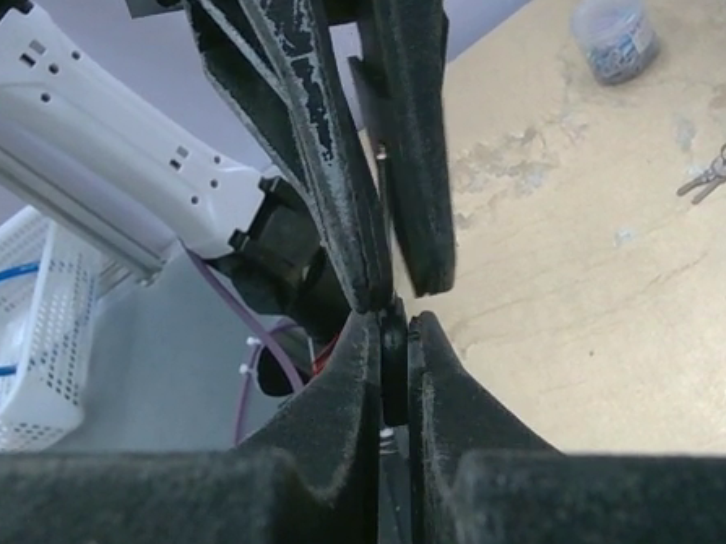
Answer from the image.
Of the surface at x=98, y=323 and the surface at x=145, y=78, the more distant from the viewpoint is the surface at x=98, y=323.
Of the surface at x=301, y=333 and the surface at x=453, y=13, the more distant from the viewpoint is the surface at x=453, y=13.
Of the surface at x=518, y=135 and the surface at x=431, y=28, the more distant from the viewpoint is the surface at x=518, y=135.
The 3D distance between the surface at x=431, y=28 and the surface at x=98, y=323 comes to 86.9 cm.
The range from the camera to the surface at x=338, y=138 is 11.5 cm.
